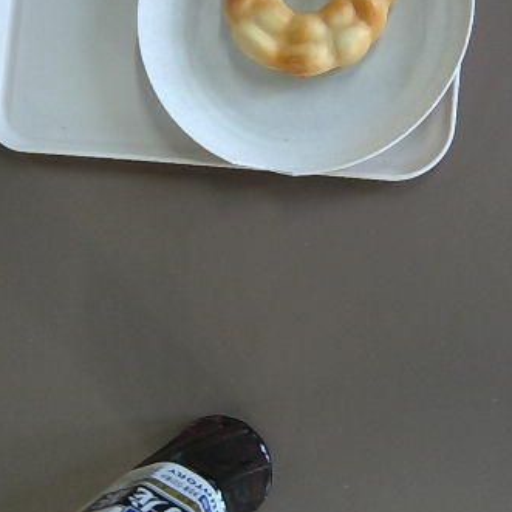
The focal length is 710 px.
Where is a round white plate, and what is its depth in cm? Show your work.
Location: (393, 75)
Opposite edges: (138, 8), (474, 8)
Span in pixels = 474 - 138 = 336 px
True span: about 20.0 cm
Distance from the camera = focal length * true span / span in pixels = 710 * 20.0 / 336 = 42.3 cm
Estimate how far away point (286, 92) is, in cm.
44.3
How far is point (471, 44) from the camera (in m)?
0.424
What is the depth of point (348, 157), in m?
0.413
